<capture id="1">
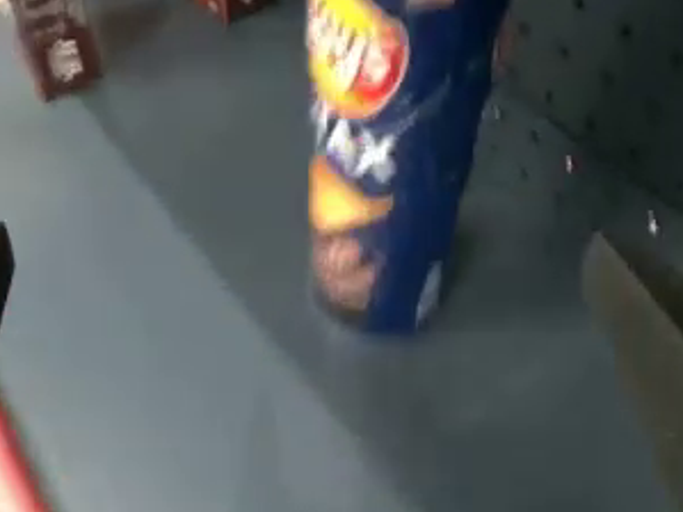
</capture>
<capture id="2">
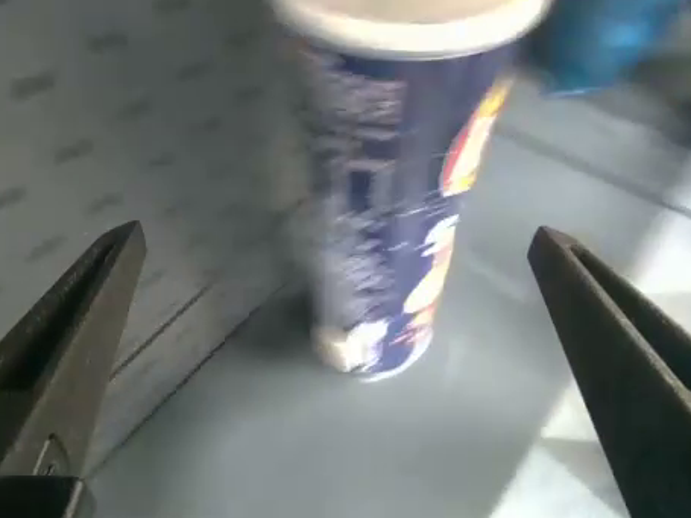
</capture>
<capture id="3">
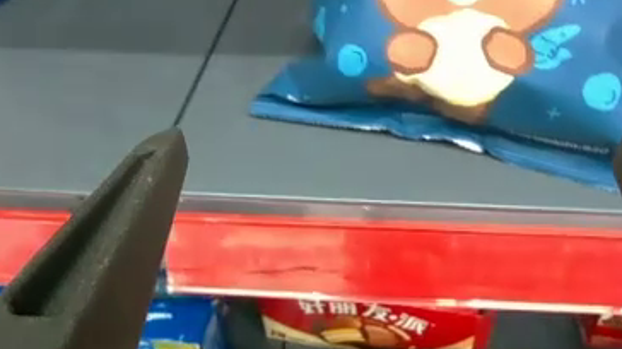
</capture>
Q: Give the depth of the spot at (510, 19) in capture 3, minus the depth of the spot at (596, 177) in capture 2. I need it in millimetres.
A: -119mm
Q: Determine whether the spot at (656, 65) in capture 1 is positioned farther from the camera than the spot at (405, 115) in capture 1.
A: Yes
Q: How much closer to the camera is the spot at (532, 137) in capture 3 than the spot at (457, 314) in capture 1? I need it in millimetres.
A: 121mm
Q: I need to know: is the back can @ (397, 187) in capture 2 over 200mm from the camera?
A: No
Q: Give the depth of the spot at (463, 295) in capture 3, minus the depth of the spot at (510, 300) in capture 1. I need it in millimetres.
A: -127mm
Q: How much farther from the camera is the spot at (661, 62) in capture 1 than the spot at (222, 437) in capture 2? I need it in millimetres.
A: 88mm
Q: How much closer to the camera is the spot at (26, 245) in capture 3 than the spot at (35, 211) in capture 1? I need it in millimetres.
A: 154mm
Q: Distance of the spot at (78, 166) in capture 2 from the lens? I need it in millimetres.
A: 159mm
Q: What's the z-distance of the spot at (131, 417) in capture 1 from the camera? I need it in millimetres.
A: 348mm
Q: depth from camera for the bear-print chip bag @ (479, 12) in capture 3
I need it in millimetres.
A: 260mm
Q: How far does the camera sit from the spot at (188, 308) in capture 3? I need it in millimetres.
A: 559mm
